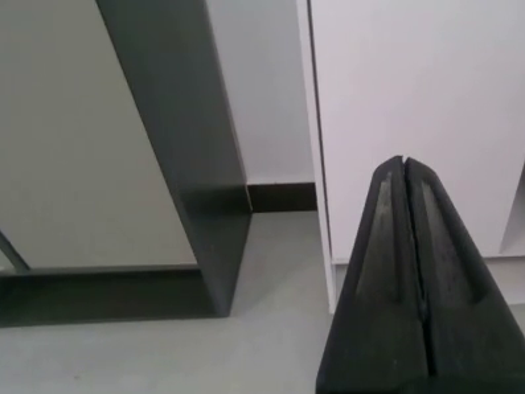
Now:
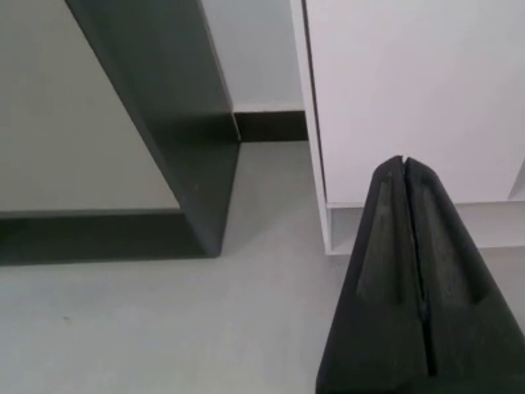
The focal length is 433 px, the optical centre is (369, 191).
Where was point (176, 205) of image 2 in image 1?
[193, 261]
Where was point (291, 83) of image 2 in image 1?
[300, 158]
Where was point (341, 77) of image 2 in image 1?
[345, 140]
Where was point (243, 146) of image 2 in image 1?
[255, 216]
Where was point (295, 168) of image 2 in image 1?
[302, 236]
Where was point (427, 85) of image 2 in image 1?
[418, 146]
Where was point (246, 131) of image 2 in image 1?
[258, 202]
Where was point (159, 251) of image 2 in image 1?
[172, 311]
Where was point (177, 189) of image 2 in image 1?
[196, 245]
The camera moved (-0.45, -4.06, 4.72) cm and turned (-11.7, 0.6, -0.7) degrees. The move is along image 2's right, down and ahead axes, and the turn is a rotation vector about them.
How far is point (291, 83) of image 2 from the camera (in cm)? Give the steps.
In image 1: (300, 158)
Lens distortion: small
With the camera's turn undone = (300, 158) rotated by (11.7, -0.6, 0.7) degrees = (294, 65)
Disparity in y = 65 - 83 = -18 px
Pixels from centre = 65 - 191 = -126 px
Depth = (focal length * move down - pixels from centre * move ahead) / disparity = (433 * (-4.06) - (-126) * 4.72) / (-18) = (-1757.98 - (-594.72)) / (-18) = -1163.26 / (-18) = 64.6 cm
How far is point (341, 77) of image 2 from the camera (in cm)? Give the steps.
In image 1: (345, 140)
Lens distortion: small
With the camera's turn undone = (345, 140) rotated by (11.7, -0.6, 0.7) degrees = (340, 46)
Disparity in y = 46 - 77 = -31 px
Pixels from centre = 46 - 191 = -145 px
Depth = (focal length * move down - pixels from centre * move ahead) / disparity = (433 * (-4.06) - (-145) * 4.72) / (-31) = (-1757.98 - (-684.4)) / (-31) = -1073.58 / (-31) = 34.6 cm
